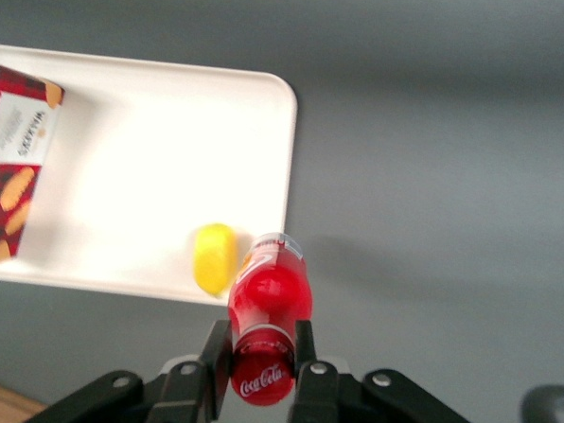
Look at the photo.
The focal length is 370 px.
Need the farther of the tray at pixel (143, 158) and the bottle at pixel (269, 295) from the camera.
the tray
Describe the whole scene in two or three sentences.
A black two-fingered gripper holds a small red Coca-Cola bottle near the edge of a white tray on a grey surface. A yellow object and part of a dark red package with pictures of brown food on it are on the tray.
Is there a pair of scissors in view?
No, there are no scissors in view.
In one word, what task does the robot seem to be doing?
Grasping
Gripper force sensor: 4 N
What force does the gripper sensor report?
The gripper sensor reports a force of 4 N.
